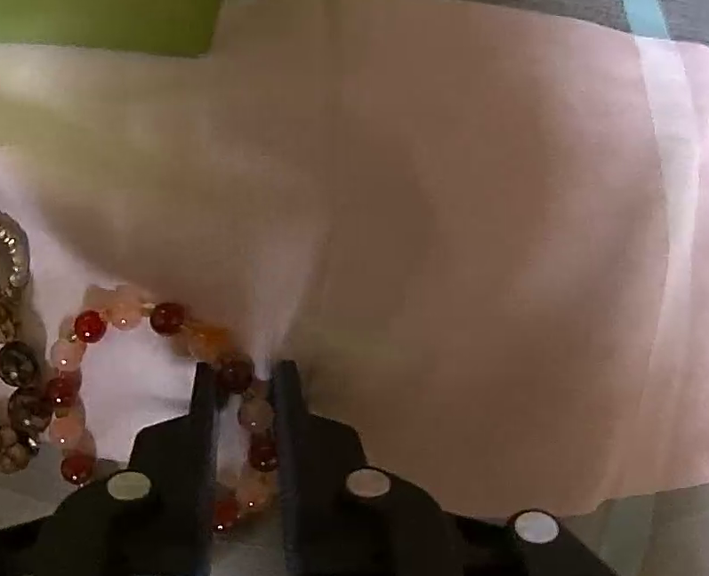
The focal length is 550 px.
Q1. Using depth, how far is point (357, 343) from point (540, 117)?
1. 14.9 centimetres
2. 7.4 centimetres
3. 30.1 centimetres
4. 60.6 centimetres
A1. 2

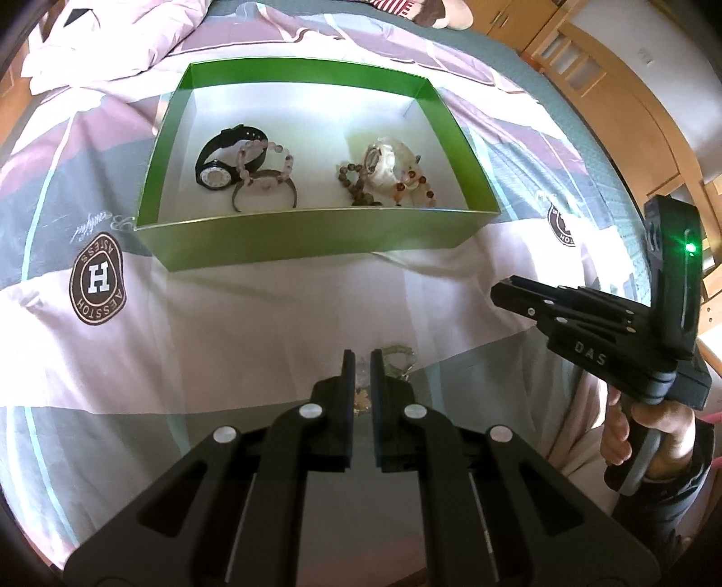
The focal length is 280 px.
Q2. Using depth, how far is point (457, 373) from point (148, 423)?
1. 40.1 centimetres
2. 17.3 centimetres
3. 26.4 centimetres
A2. 3

